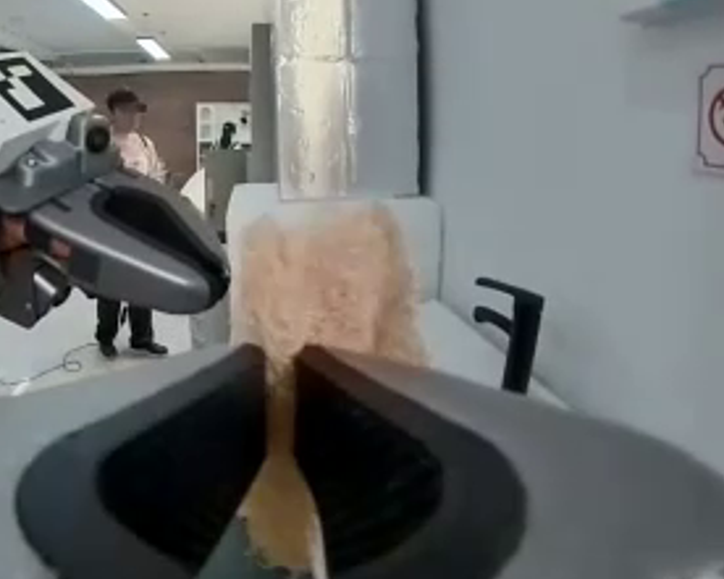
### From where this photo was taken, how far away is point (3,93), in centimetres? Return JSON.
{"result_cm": 13.9}

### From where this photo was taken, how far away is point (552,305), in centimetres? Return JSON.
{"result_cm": 66.3}

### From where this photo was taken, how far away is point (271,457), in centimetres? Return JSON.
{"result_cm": 12.8}

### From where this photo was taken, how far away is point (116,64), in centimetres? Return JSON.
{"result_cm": 450.3}

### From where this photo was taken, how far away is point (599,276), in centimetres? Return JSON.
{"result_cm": 56.2}

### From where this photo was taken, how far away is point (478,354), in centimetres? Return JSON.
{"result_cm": 78.9}

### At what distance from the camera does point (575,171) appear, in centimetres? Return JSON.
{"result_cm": 56.5}

